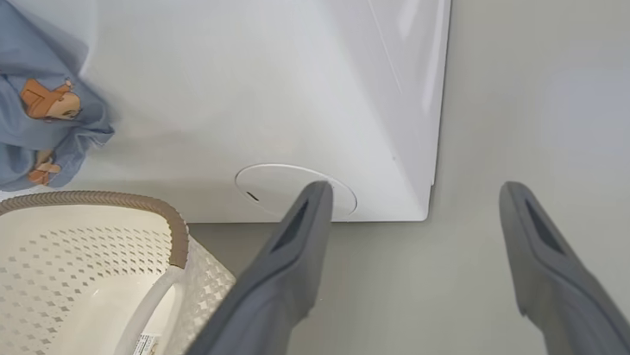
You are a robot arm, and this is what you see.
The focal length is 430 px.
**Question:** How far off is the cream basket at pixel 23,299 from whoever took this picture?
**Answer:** The estimated depth of the cream basket at pixel 23,299 from the camera is 20.1 inches.

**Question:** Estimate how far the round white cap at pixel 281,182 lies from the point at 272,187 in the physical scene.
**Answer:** The segment joining the point at 272,187 and the round white cap at pixel 281,182 has a length of 0.7 inches.

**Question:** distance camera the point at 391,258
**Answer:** The point at 391,258 appears at a camera distance of 16.2 inches.

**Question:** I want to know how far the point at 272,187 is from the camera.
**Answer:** Along the camera's viewing axis, the point at 272,187 is 15.5 inches out.

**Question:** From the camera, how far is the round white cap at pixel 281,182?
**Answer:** The picture puts the round white cap at pixel 281,182 at a depth of 14.9 inches.

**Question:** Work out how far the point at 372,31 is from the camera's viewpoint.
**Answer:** In this image, the depth of the point at 372,31 is roughly 10.1 inches.

